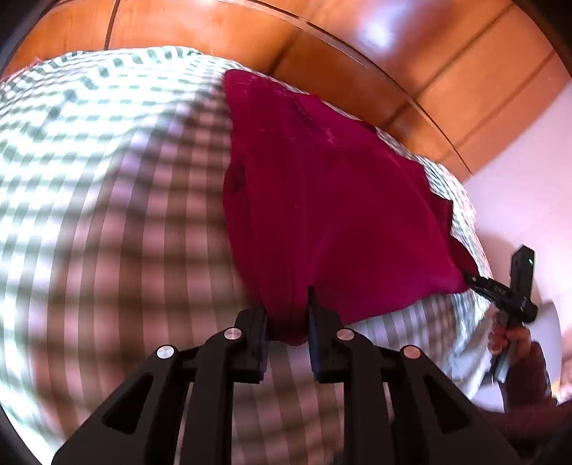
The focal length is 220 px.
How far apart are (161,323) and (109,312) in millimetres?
32

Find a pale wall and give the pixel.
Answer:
[529,172]

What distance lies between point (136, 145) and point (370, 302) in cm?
23.5

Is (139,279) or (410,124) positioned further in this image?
(410,124)

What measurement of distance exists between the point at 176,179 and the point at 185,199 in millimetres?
21

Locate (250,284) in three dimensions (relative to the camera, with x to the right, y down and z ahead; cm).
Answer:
(-2.1, 2.8, 12.8)

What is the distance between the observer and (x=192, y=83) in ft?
0.673

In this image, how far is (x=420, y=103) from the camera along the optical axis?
46.1cm

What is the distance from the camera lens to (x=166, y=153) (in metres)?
0.152

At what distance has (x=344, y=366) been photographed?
2.57 inches

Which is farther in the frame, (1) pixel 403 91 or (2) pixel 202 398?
(1) pixel 403 91

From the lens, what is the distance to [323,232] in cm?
17.1

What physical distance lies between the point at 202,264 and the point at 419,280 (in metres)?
0.214

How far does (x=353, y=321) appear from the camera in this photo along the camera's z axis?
0.161 metres

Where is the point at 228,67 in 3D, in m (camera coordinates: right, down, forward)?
(-0.100, -0.301, 0.288)

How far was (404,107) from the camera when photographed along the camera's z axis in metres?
0.480

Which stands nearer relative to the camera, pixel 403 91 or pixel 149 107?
pixel 149 107

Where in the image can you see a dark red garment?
(321, 200)

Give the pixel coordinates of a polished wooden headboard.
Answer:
(358,54)

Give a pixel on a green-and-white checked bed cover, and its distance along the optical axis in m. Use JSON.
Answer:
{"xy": [107, 178], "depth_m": 0.116}

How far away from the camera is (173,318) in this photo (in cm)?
10.4
